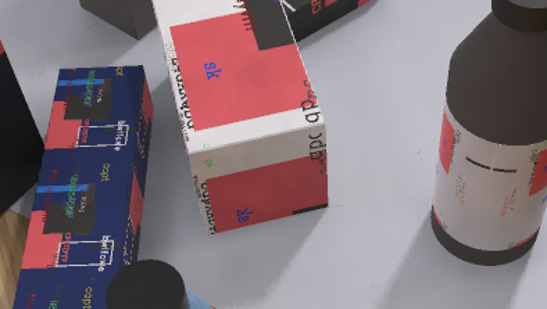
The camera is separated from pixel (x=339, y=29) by 59.8 centimeters.
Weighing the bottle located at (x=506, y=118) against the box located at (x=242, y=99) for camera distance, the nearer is the bottle.
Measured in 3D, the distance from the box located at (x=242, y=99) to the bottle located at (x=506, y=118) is 13.9 centimeters.
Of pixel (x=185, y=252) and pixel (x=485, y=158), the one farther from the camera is pixel (x=185, y=252).
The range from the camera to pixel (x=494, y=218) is 44.7 centimeters.
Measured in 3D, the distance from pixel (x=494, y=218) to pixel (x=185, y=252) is 16.5 centimeters.
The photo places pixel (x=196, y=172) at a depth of 46.0 centimeters.
